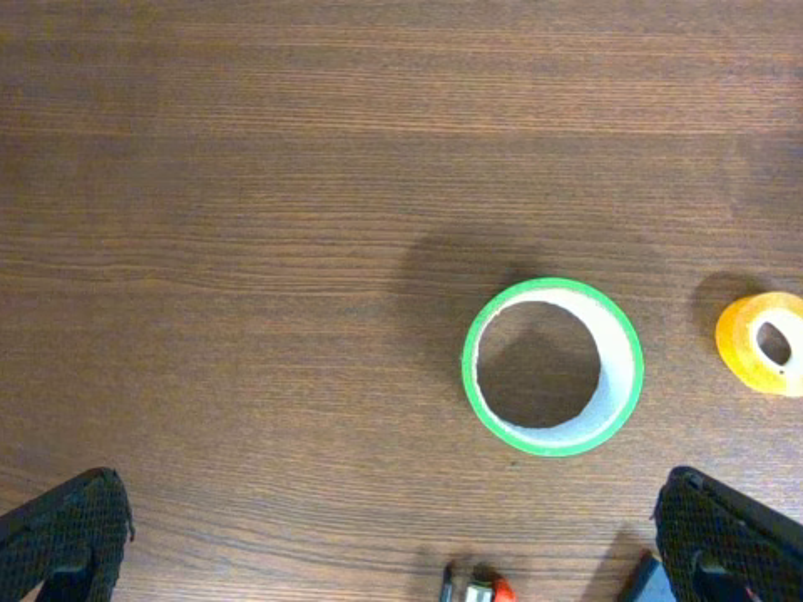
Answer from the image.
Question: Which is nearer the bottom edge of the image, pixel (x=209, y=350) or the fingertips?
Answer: The fingertips.

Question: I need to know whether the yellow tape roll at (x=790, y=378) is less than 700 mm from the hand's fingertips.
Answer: Yes.

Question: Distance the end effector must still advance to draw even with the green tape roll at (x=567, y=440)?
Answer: Approx. 14.1 cm.

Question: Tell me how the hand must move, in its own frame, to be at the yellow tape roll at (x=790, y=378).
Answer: 21.3 cm right, 9.4 cm down, 17.4 cm forward.

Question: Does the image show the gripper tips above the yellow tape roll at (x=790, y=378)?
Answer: No.

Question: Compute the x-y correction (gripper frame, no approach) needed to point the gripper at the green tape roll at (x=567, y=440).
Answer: 8.4 cm right, 10.8 cm down.

